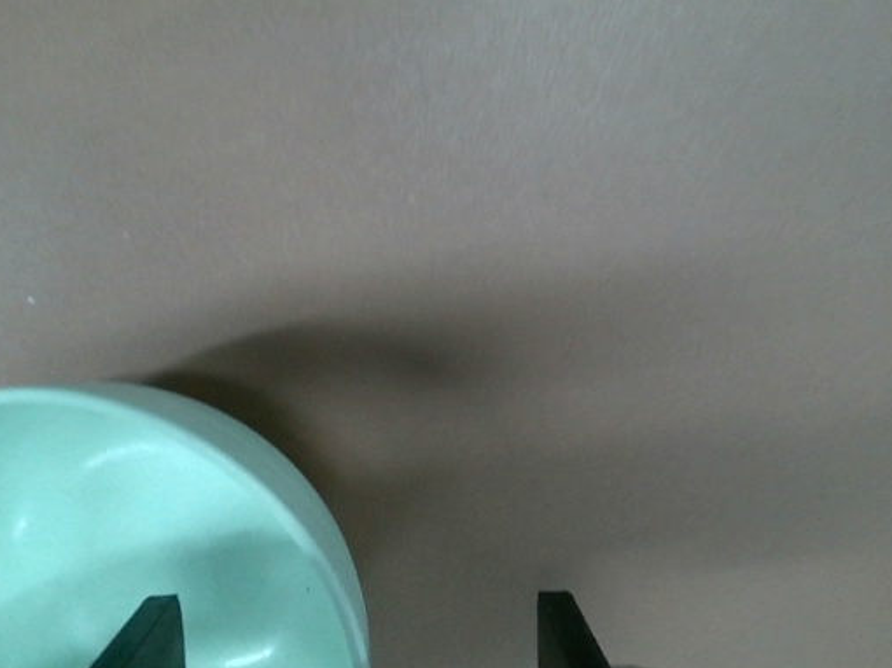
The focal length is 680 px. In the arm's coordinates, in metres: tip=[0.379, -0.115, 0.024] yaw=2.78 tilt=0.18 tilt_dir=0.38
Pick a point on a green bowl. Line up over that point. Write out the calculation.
Green bowl: pixel (13, 520)
Where the gripper would land: (360, 612)
Offset right in the image ~ -0.100 m
Offset up in the image ~ 0.012 m
Image right, in the arm's axes = (cos(yaw), sin(yaw)) = (cos(2.78), sin(2.78)) = (-0.935, 0.354)
Image up, in the arm's axes = (-sin(yaw), cos(yaw)) = (-0.354, -0.935)
Move = offset right * image right + offset up * image up = -0.100 * (-0.935, 0.354) + 0.012 * (-0.354, -0.935) = (0.089, -0.047) m
Target = tip + move = (0.379, -0.115) + (0.089, -0.047) = (0.468, -0.162) m
Length of the move = sqrt(0.089**2 + (-0.047)**2) = 0.101 m
Already lined up (within 0.02 m)? 0.101 >= 0.02, so no
